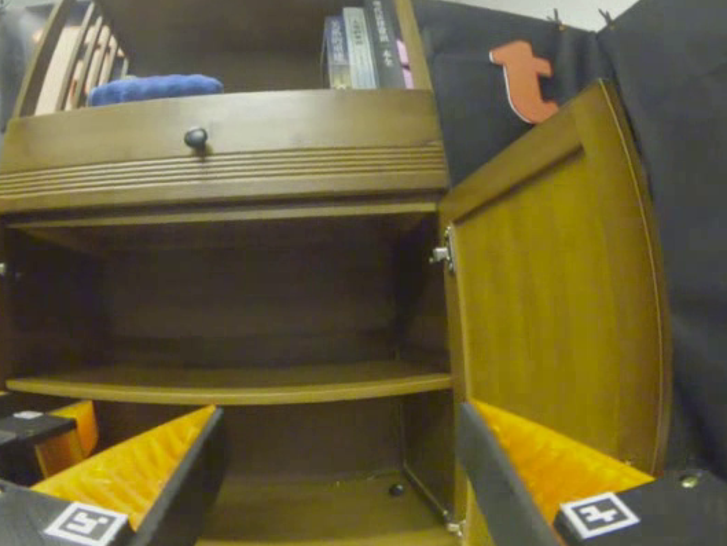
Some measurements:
(1) Check whether the distance from the camera to the surface at (360,403) exceeds 0.35 metres.
Solution: yes
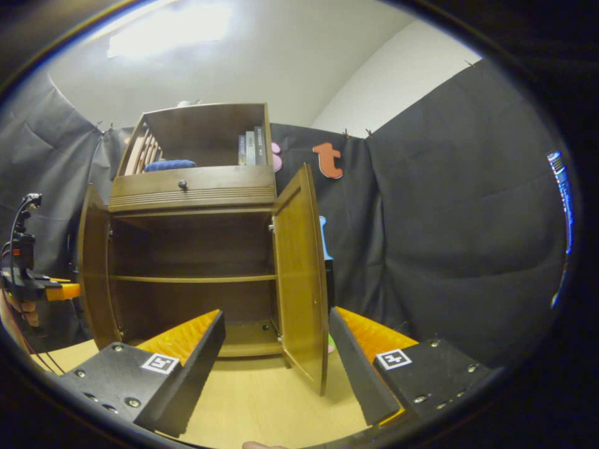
(2) Check whether the distance from the camera to the shoe cabinet at pixel (193,249) exceeds 0.59 metres.
Solution: yes
